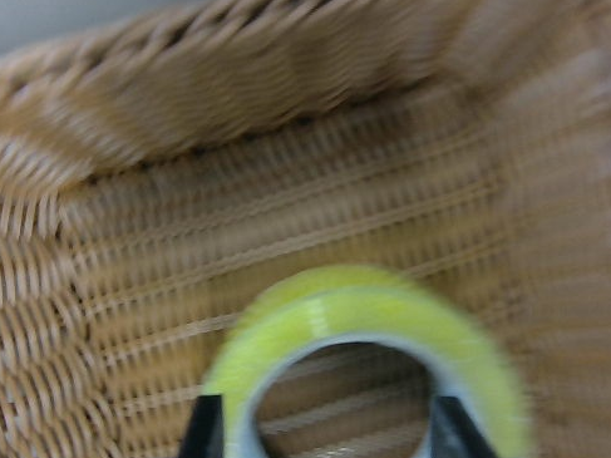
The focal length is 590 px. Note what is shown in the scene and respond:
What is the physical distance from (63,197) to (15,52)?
0.209 ft

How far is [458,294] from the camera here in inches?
9.98

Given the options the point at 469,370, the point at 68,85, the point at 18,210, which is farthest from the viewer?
the point at 18,210

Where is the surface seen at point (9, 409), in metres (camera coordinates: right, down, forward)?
(-0.108, 0.066, 0.212)

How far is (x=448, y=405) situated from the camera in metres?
0.142

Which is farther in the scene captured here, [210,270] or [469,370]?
[210,270]

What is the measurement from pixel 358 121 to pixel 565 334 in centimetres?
12.0

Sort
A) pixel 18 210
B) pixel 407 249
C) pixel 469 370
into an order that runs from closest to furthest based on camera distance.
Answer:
pixel 469 370 < pixel 18 210 < pixel 407 249

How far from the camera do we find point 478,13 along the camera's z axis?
196mm

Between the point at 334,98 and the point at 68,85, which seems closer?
the point at 68,85

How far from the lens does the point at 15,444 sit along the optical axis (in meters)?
0.213

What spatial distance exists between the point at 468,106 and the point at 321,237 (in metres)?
0.081

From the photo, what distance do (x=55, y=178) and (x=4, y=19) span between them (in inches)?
2.77

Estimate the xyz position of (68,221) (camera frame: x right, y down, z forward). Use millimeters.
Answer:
(-98, -3, 239)

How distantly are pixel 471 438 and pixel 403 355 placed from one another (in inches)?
5.19

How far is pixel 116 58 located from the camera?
0.550 feet

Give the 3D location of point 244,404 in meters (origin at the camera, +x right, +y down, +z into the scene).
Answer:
(-0.020, 0.056, 0.189)

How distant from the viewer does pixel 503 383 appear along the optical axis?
198 millimetres

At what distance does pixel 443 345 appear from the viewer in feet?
0.628

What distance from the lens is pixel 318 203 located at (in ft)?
0.802

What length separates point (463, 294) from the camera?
25.4cm

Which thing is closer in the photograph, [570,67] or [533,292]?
[570,67]

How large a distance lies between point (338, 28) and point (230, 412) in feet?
0.410
